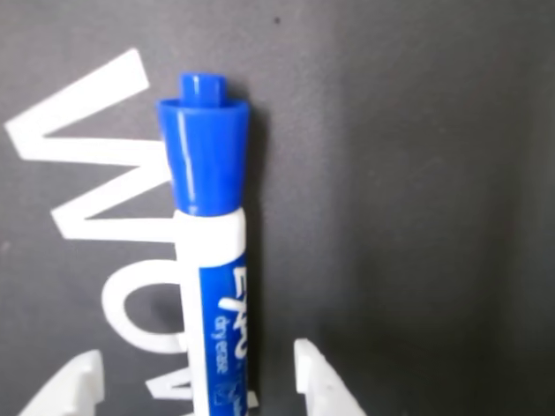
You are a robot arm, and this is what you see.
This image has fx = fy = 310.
> Assess if the point at (214, 282) is at a larger distance from the camera than the point at (84, 340). True or false?
False
> Tell me the distance from the camera to the point at (249, 101). Reply in plain English.
About 7.2 centimetres.
> What's the depth of the blue marker @ (216, 286) in this frame? Reply in plain English.
7.1 centimetres, roughly.
> Is the dark mat @ (411, 172) less than 4 centimetres away from where the picture was taken? True or false?
False
> What's the camera depth reading for the point at (508, 38)? Reply in plain English.
About 6.7 centimetres.
> Give me the range from the camera to the point at (197, 374). Reply in plain English.
Roughly 8.3 centimetres from the viewpoint.
